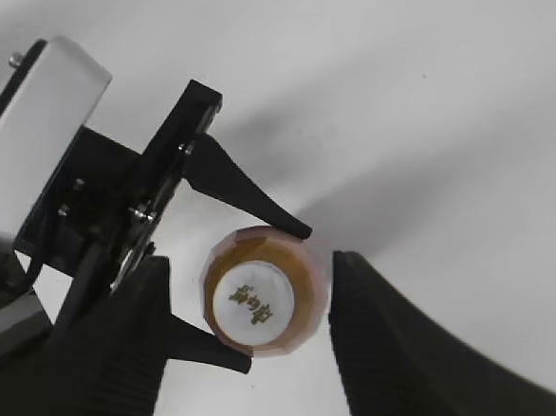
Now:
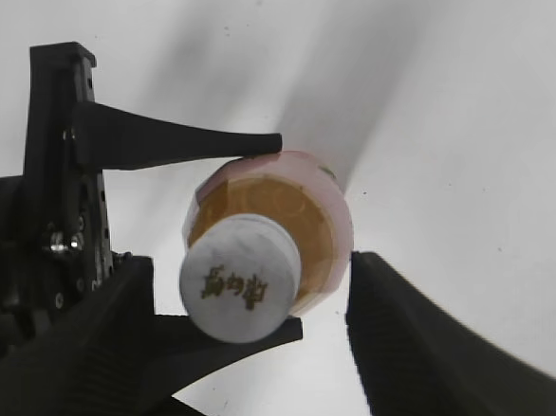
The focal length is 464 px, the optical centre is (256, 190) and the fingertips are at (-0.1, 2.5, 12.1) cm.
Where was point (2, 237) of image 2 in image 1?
[112, 185]
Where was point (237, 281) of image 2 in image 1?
[255, 302]
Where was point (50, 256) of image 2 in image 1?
[128, 216]
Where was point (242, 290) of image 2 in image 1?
[255, 309]
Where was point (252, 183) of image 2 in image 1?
[281, 249]
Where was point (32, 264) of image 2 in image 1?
[117, 215]
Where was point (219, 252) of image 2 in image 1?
[256, 279]
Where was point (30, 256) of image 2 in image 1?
[120, 209]
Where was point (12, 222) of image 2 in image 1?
[120, 179]
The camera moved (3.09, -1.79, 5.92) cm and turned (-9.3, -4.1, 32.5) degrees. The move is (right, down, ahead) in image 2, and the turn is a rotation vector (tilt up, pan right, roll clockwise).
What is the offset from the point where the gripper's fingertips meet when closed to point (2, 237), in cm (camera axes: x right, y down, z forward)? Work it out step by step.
Match in image 1: (112, 185)
Lens distortion: small
Without the rotation = (112, 185) rotated by (9.3, 4.1, -32.5) degrees = (145, 182)
Parallax in x = 145 - 2 = 143 px
Pixels from centre = 145 - 256 = -111 px
Depth = (focal length * move right - pixels from centre * move ahead) / parallax = (464 * 3.09 - (-111) * 5.92) / 143 = (1433.76 - (-657.12)) / 143 = 2090.88 / 143 = 14.6 cm
Right of the camera = (x - centre x) * depth / focal length = (2 - 256) * 14.6 / 464 = -8.0 cm
Down from the camera = (y - centre y) * depth / focal length = (237 - 190) * 14.6 / 464 = 1.5 cm
From the fingertips = (right, down, depth) - fingertips = (-8.0, 1.5, 14.6) - (-0.1, 2.5, 12.1) = (-7.9, -1.0, 2.5) cm
Between the fingers? no
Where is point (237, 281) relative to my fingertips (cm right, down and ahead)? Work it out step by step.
Match in image 1: (255, 302)
Lens distortion: small
Without the rotation = (255, 302) rotated by (9.3, 4.1, -32.5) degrees = (325, 203)
Parallax in x = 325 - 237 = 88 px
Pixels from centre = 325 - 256 = 69 px
Depth = (focal length * move right - pixels from centre * move ahead) / parallax = (464 * 3.09 - 69 * 5.92) / 88 = (1433.76 - 408.48) / 88 = 1025.28 / 88 = 11.7 cm
Right of the camera = (x - centre x) * depth / focal length = (237 - 256) * 11.7 / 464 = -0.5 cm
Down from the camera = (y - centre y) * depth / focal length = (281 - 190) * 11.7 / 464 = 2.3 cm
From the fingertips = (right, down, depth) - fingertips = (-0.5, 2.3, 11.7) - (-0.1, 2.5, 12.1) = (-0.4, -0.2, -0.4) cm
Between the fingers? yes
